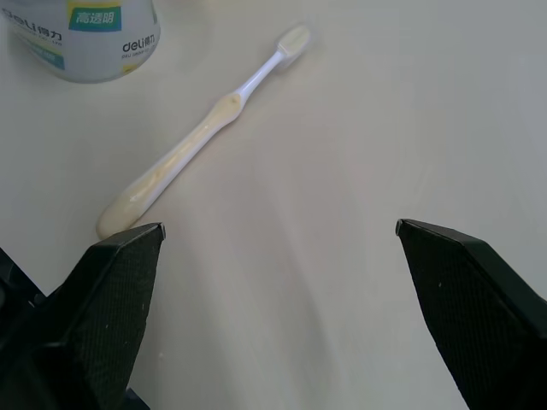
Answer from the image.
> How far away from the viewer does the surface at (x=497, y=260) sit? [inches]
Estimated at 2.7 in.
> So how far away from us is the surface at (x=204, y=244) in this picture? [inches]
7.3 in from the camera.
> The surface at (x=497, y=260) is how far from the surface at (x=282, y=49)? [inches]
Approximately 7.6 in.
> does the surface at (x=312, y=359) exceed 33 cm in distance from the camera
No
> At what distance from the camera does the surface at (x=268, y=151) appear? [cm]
The depth is 20.9 cm.
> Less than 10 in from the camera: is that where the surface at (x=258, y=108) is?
Yes
